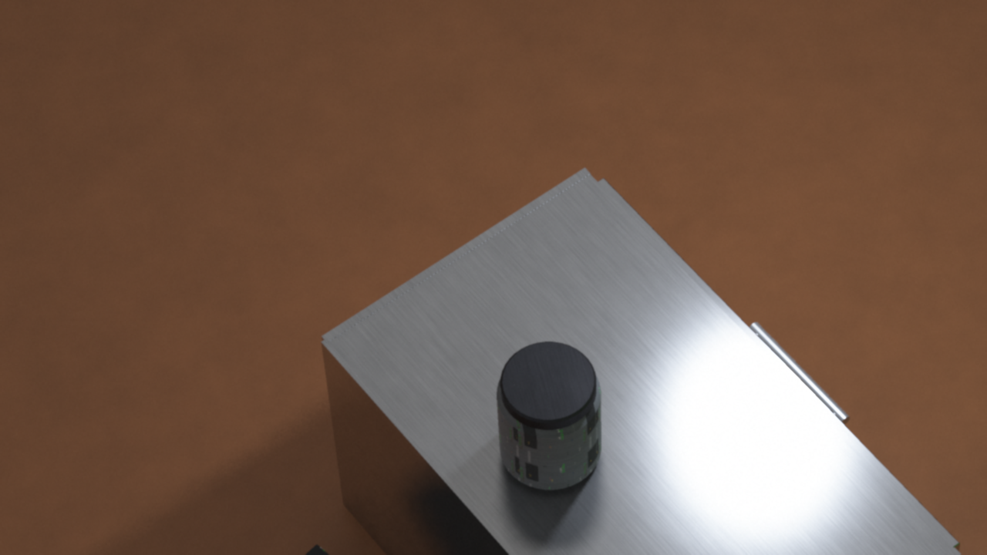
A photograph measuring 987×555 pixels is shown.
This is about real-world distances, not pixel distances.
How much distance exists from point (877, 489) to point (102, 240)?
2.976 ft

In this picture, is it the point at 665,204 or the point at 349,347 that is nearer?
the point at 349,347

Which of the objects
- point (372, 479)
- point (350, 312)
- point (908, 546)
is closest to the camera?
point (908, 546)

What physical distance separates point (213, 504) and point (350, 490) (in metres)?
0.143

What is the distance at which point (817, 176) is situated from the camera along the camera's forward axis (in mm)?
3427

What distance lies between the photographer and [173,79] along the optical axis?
3522 mm

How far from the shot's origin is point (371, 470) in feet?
10.129

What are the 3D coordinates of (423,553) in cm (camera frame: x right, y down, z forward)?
(-6.3, 24.9, 309.1)

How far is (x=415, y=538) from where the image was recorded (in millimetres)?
3087

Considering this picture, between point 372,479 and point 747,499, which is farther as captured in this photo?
point 372,479

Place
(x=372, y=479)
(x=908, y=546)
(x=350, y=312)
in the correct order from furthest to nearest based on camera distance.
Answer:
(x=350, y=312) > (x=372, y=479) > (x=908, y=546)

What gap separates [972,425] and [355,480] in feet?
1.950

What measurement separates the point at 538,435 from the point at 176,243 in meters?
0.694

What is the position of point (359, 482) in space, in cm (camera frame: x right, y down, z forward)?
(-12.3, 18.8, 314.1)

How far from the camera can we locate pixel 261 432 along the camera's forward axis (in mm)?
3280

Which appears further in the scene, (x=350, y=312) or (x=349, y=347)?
(x=350, y=312)

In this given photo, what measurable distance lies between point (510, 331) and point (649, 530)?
0.234 metres

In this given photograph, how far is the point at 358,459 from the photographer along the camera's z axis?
3101 mm

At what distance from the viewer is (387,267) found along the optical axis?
11.098 feet

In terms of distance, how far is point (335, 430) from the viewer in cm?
311.4

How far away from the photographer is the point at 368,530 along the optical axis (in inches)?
126.19

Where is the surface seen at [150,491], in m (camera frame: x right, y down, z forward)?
(-0.325, 0.203, 3.247)

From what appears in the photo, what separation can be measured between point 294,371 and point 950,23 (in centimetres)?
78.1
